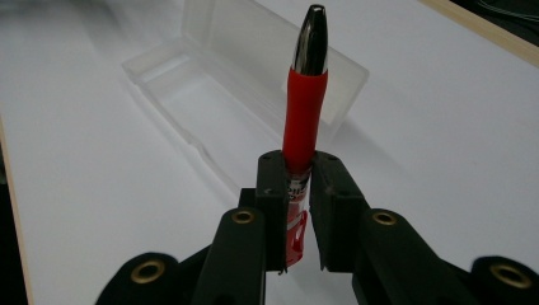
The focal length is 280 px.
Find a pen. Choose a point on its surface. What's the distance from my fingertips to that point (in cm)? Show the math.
Where the fingertips would meet: pixel (290, 168), depth ≈ 11.2 cm
Pen: pixel (308, 73), depth ≈ 8.1 cm
Forward = object depth - fingertip depth = 8.1 - 11.2 = -3.1 cm
Right of the fingertips ≈ 0.3 cm
Down from the fingertips ≈ -3.0 cm
Straight-line distance = √(forward² + right² + down²) = √((-3.1)² + 0.3² + (-3.0)²) = 4.3 cm
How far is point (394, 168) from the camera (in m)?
0.24
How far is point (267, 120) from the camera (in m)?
0.27
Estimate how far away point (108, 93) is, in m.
0.28
